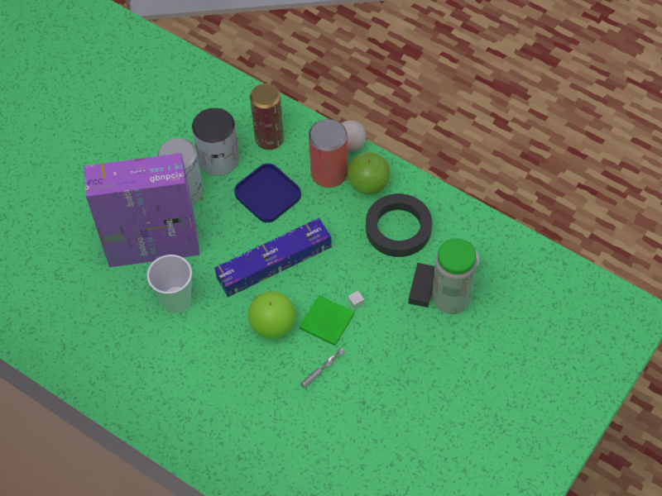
Estimate the camera's range to the ball @ (355, 135). Report lengths in m.
2.34 metres
Camera distance of the box @ (141, 209) in m?
2.13 metres
Would you say the can @ (216, 141) sits under 6 metres away from the camera?
yep
Depth reading at pixel (328, 170) in m?
2.30 metres
Compare pixel (434, 285) with pixel (256, 73): which one is closer to the camera?
pixel (434, 285)
Estimate how far the can @ (216, 141) lies from the box @ (141, 209) in the physical scene. Report lengths in m.
0.21 metres
How far is the ball @ (355, 135) away from pixel (152, 416) in m?
0.61 metres
